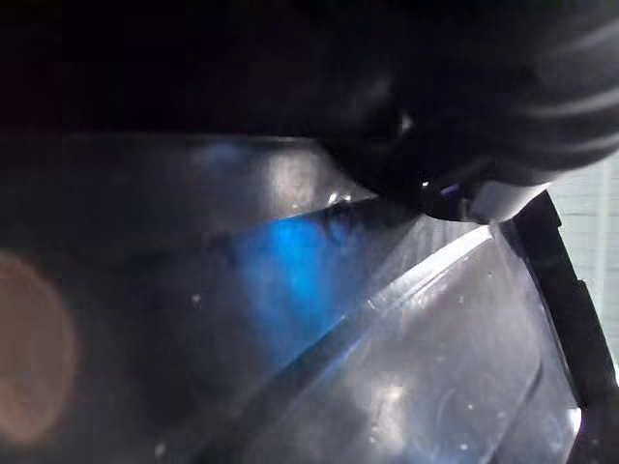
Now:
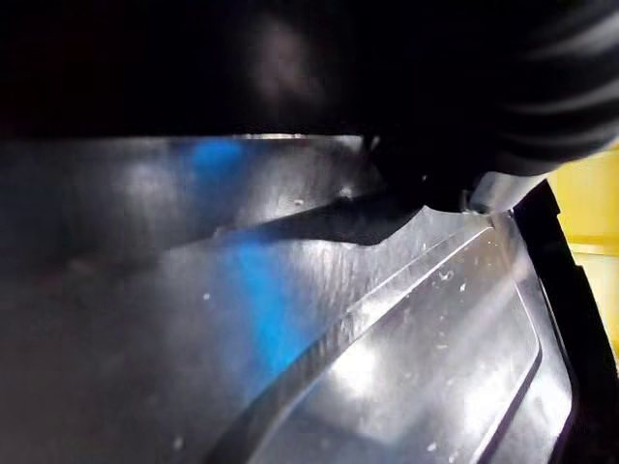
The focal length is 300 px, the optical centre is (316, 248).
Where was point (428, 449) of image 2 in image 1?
out of view
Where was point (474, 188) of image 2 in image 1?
on the gripper
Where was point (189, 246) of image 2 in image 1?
moved
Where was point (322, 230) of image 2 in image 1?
moved
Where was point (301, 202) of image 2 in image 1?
moved
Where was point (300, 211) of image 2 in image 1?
moved
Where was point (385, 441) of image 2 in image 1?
out of view
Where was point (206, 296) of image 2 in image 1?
moved
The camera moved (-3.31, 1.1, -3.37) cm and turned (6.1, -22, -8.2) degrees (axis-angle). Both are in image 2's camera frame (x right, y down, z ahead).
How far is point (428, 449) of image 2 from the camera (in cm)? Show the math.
Match in image 1: out of view, so can't triangulate
Depth by eye ~ 9.6 cm
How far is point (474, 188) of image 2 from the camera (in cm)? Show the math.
Match in image 1: it moves with the camera, so can't triangulate
Depth by eye ~ 7.5 cm
